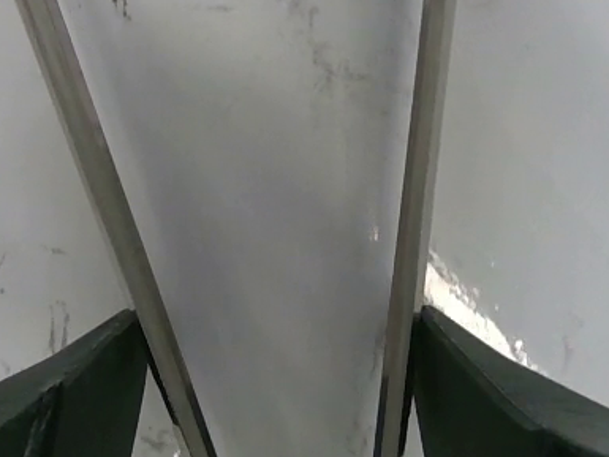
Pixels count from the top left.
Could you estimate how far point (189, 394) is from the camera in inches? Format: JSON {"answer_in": 6.0}
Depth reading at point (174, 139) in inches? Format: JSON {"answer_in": 5.9}
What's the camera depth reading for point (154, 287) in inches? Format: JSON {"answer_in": 6.0}
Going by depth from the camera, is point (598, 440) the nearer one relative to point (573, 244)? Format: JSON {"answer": true}
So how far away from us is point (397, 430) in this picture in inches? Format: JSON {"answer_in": 6.1}
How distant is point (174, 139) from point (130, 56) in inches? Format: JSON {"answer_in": 0.9}
